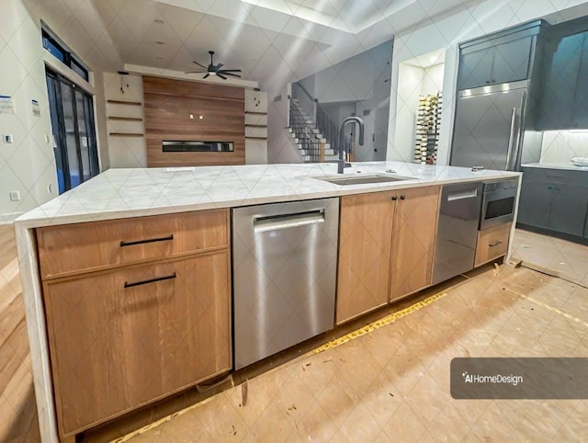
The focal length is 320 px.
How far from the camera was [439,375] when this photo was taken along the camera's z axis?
58.7 inches

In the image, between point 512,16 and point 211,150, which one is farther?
point 211,150

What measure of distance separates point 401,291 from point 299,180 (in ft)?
3.16

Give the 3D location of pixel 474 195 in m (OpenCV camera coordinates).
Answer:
(1.30, -0.19, 2.27)

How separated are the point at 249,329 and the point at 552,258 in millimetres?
3111

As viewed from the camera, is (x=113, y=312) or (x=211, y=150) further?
(x=211, y=150)

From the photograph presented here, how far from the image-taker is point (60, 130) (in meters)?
4.91

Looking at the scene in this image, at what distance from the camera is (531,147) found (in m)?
3.98

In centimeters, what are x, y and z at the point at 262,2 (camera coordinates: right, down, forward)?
(-43, -295, 424)

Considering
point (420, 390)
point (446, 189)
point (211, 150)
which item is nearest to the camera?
point (420, 390)

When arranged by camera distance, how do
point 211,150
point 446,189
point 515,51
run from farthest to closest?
point 211,150, point 515,51, point 446,189

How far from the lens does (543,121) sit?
3859 millimetres

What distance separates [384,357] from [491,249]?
1583mm

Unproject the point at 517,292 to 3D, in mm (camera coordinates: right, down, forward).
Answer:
(1633, 520, 2303)

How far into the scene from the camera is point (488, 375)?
4.89ft

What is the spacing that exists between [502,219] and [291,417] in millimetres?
2302

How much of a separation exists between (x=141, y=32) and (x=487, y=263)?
5691 mm

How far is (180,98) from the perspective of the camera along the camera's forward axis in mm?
7609

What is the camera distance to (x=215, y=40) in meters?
5.28

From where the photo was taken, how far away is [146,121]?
7348 mm

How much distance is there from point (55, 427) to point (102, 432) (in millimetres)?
204

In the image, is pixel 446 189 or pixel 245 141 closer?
pixel 446 189

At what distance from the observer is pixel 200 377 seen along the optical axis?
129 cm
